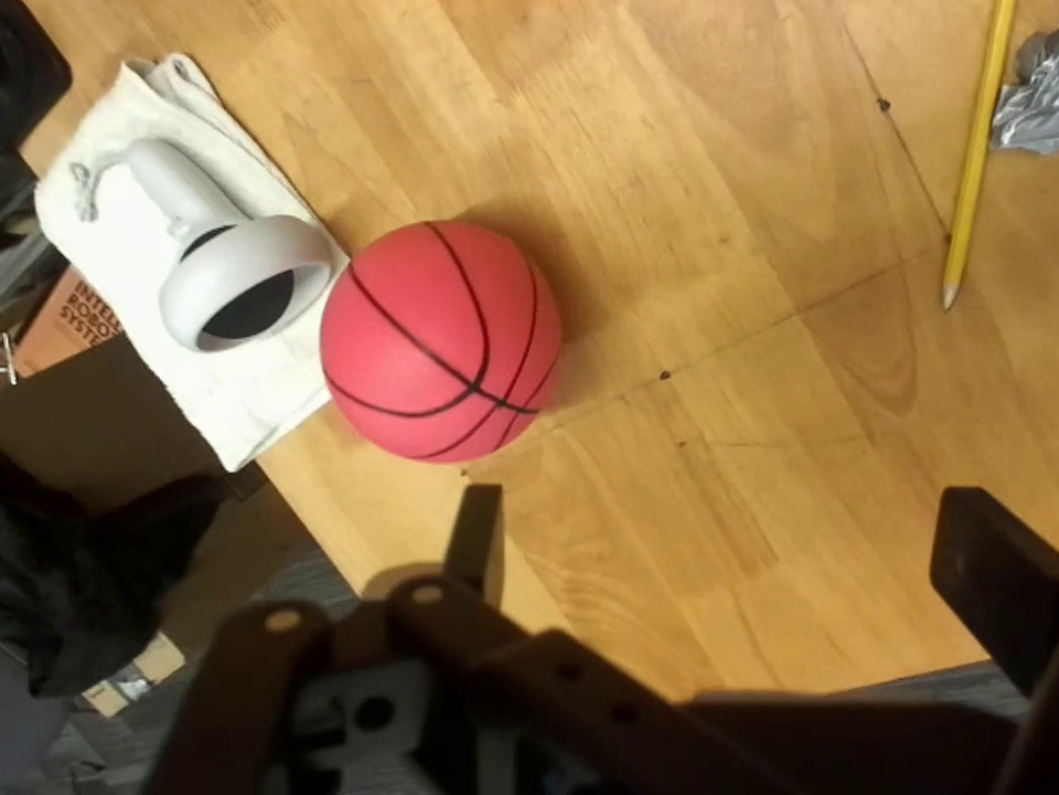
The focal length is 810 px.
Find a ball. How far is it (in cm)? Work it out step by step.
Position in the image: (440, 321)
Endpoints: (431, 222), (449, 462)
Span in the image = sqrt((449 - 431)^2 + (462 - 222)^2) = 241 px
Real span: about 11.2 cm
Depth = focal length * real span / span in the image = 810 * 11.2 / 241 = 37.6 cm
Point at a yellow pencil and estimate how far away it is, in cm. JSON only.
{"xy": [994, 62], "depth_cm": 32.9}
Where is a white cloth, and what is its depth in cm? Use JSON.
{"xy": [244, 390], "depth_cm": 53.1}
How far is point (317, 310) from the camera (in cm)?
49.1
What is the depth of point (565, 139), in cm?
40.6
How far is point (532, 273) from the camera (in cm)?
38.3
